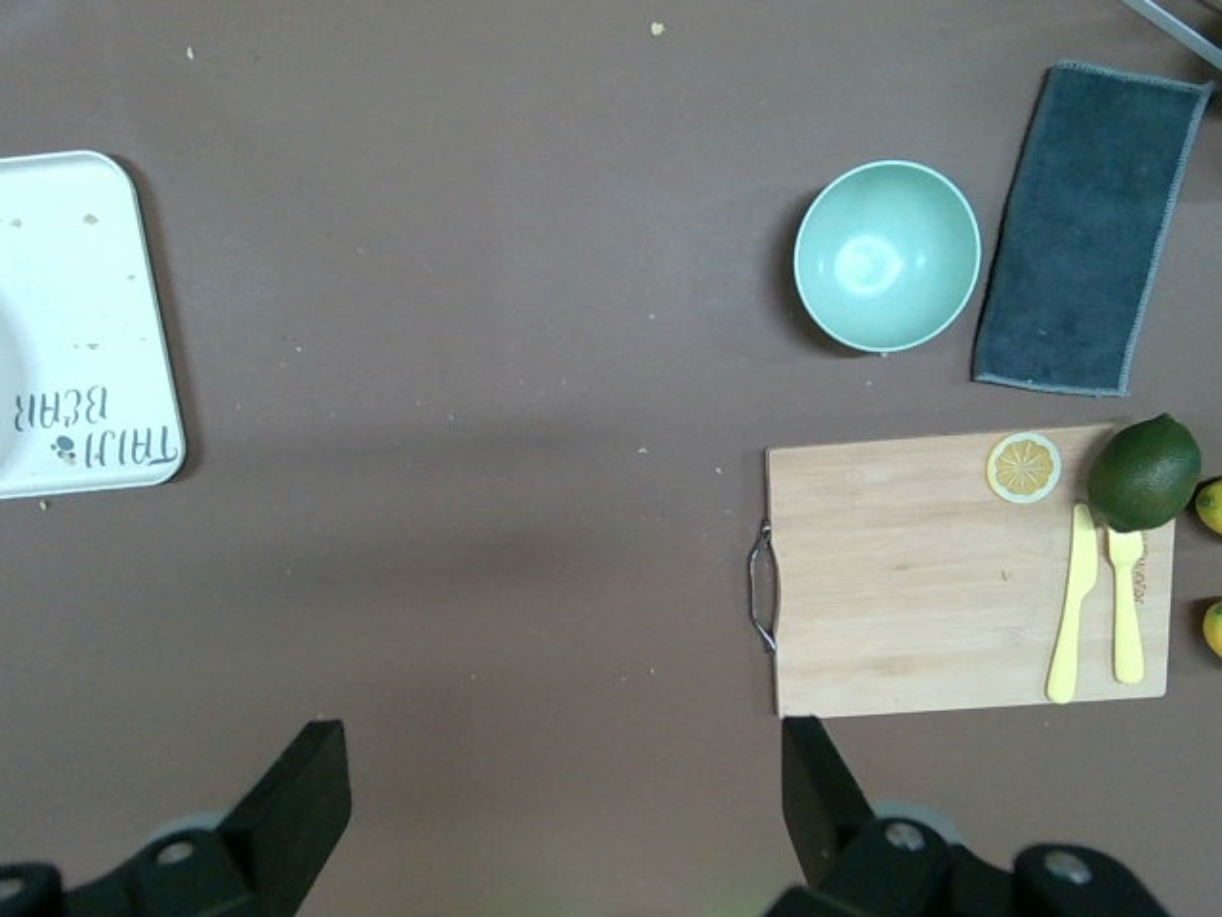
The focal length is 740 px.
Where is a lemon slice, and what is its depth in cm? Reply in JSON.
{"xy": [1024, 463], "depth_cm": 58.8}
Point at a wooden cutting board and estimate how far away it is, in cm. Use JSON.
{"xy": [919, 583], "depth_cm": 61.0}
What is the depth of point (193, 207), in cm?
58.2
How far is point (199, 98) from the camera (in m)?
0.57
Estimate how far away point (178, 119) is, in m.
0.57
